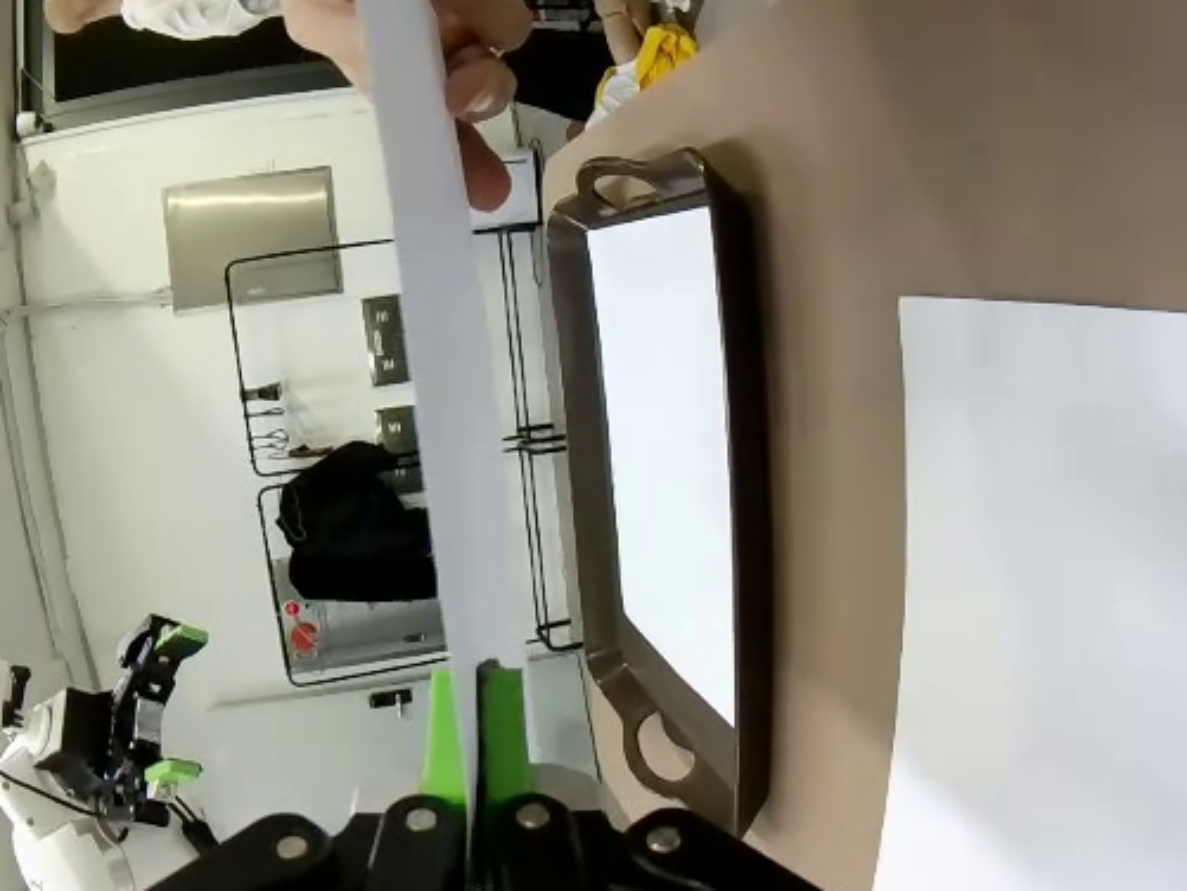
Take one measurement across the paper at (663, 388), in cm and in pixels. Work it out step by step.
Physical span ≈ 29.8 cm
Edges: (649, 218), (689, 683)
Span in the image = √((689 − 649)² + (683 − 218)²) = 467 px
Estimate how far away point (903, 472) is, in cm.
29.7
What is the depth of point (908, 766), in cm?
30.8
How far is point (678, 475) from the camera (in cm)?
51.2
